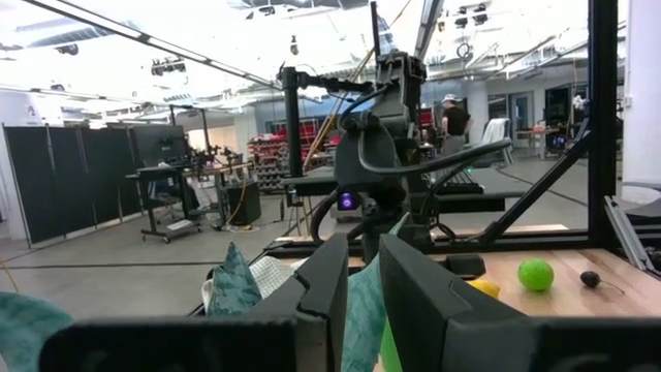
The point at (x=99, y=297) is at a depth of 8 feet.
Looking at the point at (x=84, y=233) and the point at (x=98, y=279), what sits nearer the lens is the point at (x=98, y=279).
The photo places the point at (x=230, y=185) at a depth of 12 feet.
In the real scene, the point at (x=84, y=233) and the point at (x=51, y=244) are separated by 1 foot, point to point.
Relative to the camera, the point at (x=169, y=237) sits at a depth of 12 feet.
